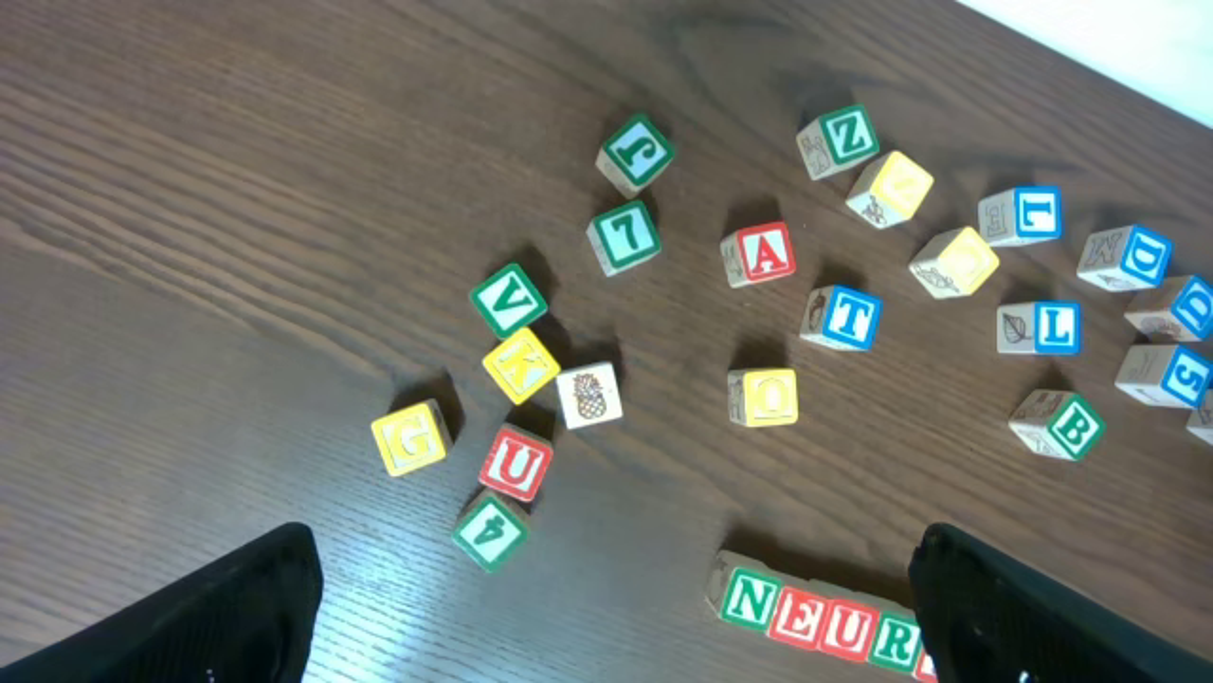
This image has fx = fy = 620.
The yellow-faced cube seen at (520, 363) width? A rough figure will do.
Roughly 3 centimeters.

Verify: width of the yellow-topped cube seen at (895, 183) > 5 centimeters?
No.

Does the yellow cube seen at (410, 433) have a width larger than 7 centimeters?
No.

In three-dimensional space, how far apart are the yellow-topped cube seen at (895, 183) and the yellow cube seen at (410, 433)? A rough figure will do.
Roughly 30 centimeters in a straight line.

What's the range from the camera to the yellow-faced cube seen at (520, 363)? A rough figure will do.
About 32 centimeters from the camera.

